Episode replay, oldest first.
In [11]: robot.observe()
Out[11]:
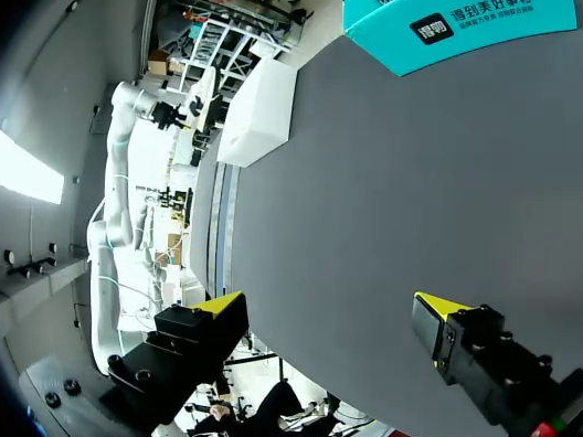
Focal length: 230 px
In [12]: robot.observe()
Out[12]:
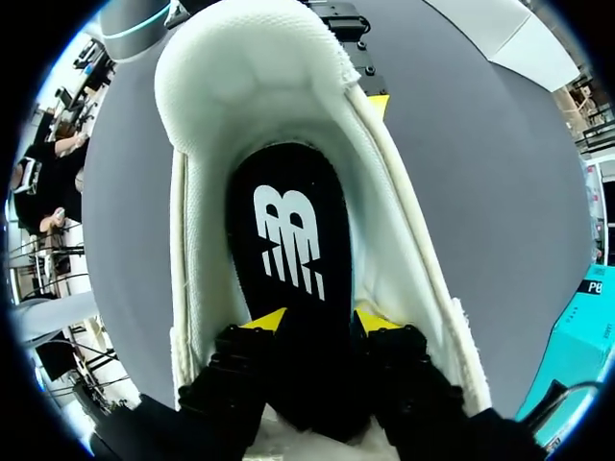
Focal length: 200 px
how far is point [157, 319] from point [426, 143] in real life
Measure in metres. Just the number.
0.29
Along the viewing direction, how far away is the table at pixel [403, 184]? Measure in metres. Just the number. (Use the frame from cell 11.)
0.35
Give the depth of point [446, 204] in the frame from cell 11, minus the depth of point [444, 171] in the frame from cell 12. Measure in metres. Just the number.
0.15
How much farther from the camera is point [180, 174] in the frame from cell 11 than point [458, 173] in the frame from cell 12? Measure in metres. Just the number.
3.81
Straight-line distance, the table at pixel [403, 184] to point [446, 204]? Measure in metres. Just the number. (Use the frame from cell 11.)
0.09
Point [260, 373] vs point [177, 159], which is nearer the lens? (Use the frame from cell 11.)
point [260, 373]
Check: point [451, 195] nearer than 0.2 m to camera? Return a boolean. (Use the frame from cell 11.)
false
